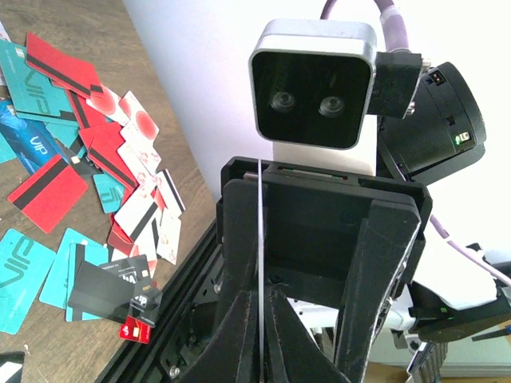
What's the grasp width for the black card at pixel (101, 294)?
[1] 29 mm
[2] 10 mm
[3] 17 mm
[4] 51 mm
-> 4
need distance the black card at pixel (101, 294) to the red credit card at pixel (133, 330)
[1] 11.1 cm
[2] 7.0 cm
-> 2
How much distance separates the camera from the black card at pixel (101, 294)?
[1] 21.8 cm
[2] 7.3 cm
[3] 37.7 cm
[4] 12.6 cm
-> 3
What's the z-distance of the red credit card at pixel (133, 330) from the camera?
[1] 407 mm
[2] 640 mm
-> 1
